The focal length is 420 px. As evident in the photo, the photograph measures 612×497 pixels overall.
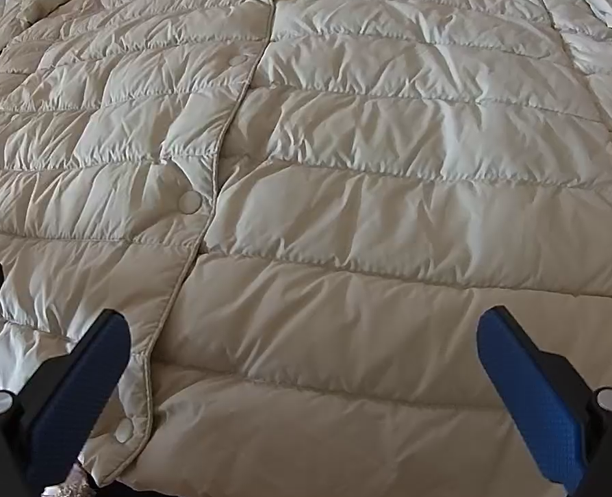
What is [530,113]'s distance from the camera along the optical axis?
173 millimetres

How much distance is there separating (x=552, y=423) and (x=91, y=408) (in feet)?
0.324

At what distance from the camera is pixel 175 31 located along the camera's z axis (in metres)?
0.237

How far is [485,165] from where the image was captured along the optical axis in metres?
0.163

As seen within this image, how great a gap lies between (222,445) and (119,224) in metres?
0.104

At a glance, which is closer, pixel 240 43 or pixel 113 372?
pixel 113 372

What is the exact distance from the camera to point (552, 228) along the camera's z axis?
147 millimetres

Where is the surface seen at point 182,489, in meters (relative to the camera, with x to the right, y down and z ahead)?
(-0.038, 0.077, 0.114)

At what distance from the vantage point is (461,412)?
0.122 meters

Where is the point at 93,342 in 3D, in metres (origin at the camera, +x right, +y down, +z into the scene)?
(-0.050, 0.024, 0.090)

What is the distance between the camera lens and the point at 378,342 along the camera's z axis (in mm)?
133

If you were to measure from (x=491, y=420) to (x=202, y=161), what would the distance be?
15.0 cm

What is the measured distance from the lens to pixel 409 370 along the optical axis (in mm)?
128

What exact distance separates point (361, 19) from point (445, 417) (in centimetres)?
20.8

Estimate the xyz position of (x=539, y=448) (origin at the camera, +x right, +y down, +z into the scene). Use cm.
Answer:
(4.9, 4.4, 7.3)

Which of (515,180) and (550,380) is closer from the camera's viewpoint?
(550,380)

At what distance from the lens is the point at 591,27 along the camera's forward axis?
208mm

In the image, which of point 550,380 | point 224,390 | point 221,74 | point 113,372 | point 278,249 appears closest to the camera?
point 550,380

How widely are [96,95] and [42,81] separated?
0.248 ft

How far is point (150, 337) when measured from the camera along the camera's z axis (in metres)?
0.137

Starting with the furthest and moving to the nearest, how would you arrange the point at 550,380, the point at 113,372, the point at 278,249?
the point at 278,249
the point at 113,372
the point at 550,380

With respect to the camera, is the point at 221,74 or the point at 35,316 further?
the point at 221,74

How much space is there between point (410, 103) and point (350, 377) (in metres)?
0.125
